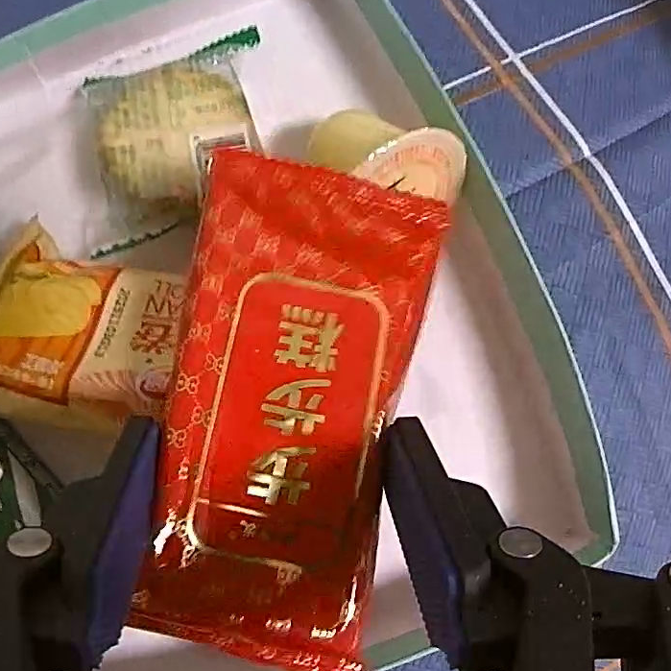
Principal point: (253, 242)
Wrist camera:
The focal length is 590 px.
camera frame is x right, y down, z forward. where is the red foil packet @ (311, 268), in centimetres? (1.0, -0.1, 12.4)
